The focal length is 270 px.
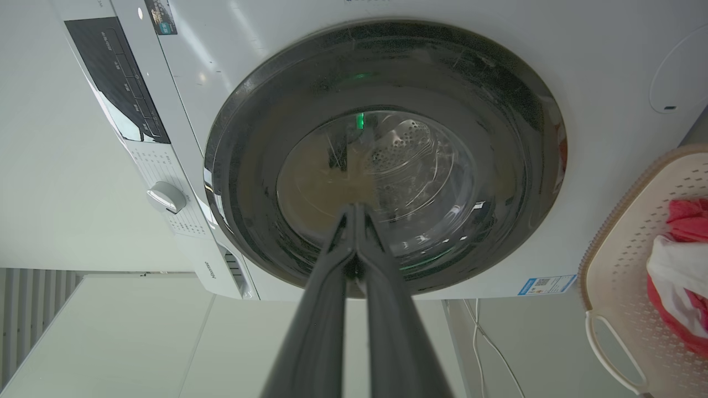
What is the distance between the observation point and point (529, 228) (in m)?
0.434

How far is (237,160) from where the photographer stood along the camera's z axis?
0.347 m

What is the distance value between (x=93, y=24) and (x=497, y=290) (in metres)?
0.819

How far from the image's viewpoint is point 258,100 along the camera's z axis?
300mm

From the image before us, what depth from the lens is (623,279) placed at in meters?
0.434

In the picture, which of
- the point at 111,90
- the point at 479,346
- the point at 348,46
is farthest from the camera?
the point at 479,346

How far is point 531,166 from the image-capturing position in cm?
36.2

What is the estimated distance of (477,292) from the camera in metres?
0.609

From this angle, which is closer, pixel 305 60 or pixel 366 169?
pixel 305 60

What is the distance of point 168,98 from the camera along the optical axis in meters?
0.356

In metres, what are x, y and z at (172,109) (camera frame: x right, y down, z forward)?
(-0.239, -0.116, 0.363)

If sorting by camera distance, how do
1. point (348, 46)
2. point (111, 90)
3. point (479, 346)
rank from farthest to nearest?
point (479, 346), point (111, 90), point (348, 46)

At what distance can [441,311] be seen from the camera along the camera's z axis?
1.496 m

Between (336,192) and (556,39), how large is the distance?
35.9 cm

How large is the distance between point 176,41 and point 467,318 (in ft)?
4.712

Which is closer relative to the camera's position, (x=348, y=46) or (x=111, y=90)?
(x=348, y=46)

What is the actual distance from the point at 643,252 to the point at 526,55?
0.372 metres

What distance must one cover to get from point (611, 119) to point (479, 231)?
0.243 metres

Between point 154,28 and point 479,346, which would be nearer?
point 154,28

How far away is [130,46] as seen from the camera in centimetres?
32.3

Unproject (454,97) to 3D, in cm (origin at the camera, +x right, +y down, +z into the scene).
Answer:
(11.6, -11.1, 30.7)

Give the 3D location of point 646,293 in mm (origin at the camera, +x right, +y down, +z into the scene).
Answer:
(480, 159, 417)

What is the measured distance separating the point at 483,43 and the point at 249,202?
1.164 ft
